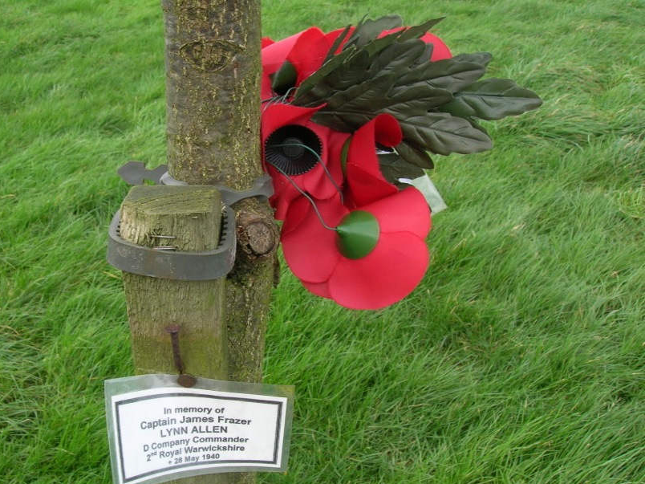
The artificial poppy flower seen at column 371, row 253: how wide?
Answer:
Roughly 9.2 cm.
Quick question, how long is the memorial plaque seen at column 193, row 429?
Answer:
It comes to about 11.5 cm.
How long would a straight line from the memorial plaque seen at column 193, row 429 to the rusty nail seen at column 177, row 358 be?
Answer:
About 5.6 cm, straight-line.
